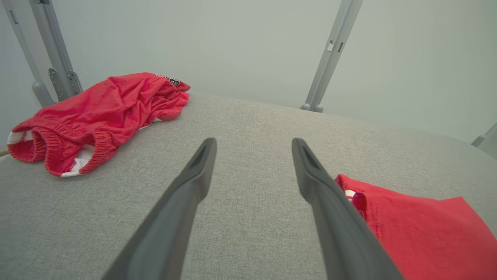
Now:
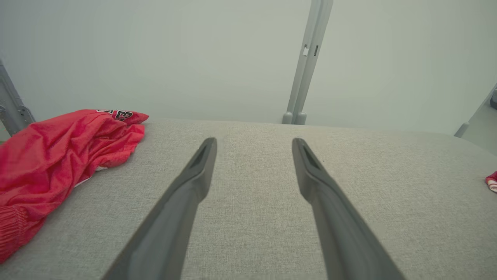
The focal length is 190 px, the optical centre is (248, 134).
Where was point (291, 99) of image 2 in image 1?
[311, 92]
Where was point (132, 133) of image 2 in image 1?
[179, 98]
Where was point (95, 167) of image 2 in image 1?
[154, 117]
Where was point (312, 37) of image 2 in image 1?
[338, 34]
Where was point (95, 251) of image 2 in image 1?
[158, 172]
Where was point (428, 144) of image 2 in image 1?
[435, 142]
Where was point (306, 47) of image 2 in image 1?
[331, 43]
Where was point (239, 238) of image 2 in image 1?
[263, 179]
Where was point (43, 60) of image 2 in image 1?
[95, 32]
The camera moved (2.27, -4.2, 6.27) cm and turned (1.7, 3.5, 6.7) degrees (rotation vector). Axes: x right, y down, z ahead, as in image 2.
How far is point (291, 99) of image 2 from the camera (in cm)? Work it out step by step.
In image 1: (311, 92)
Lens distortion: small
With the camera's turn undone = (311, 92) rotated by (-1.7, -3.5, -6.7) degrees = (293, 92)
Disparity in y = 92 − 99 = -7 px, too small to triangulate
Depth by eye ≈ 73.3 cm
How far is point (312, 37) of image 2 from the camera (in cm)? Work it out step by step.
In image 1: (338, 34)
Lens distortion: small
With the camera's turn undone = (338, 34) rotated by (-1.7, -3.5, -6.7) degrees = (312, 35)
Disparity in y = 35 − 37 = -2 px, too small to triangulate
Depth by eye ≈ 61.9 cm
